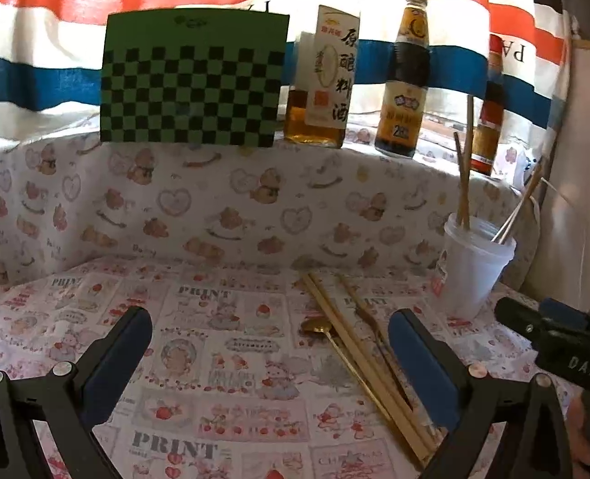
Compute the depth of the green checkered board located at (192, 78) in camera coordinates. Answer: 0.21 m
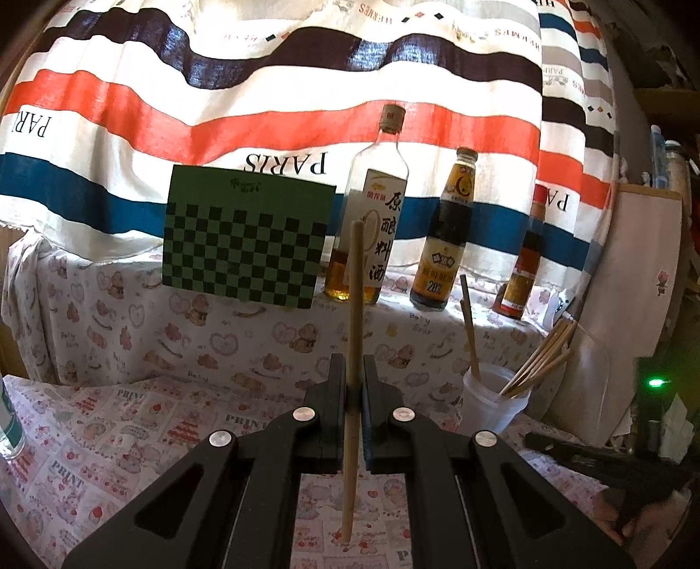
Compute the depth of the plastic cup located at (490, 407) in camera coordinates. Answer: 0.27 m
